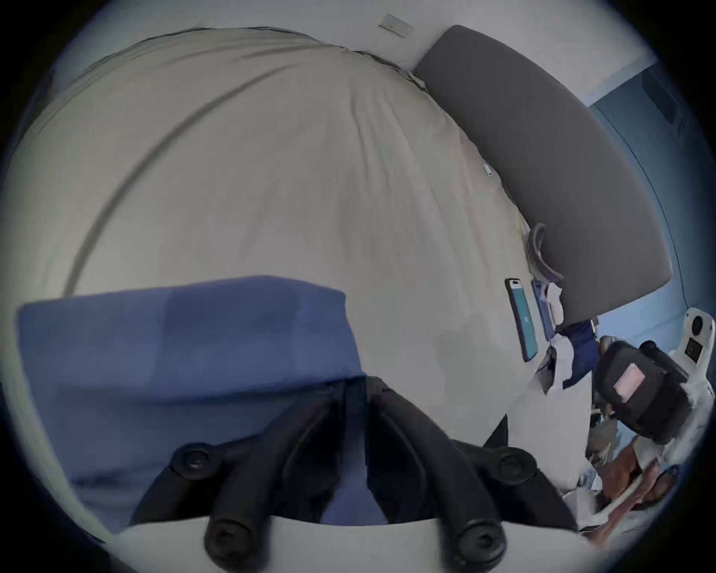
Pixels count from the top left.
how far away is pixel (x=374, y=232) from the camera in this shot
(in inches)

8.0in

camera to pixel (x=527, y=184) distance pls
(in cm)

52.5cm

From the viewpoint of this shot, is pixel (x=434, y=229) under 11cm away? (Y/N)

N

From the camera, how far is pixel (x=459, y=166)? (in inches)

16.3in

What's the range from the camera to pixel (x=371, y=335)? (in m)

0.167m

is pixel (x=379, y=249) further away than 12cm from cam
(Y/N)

Y

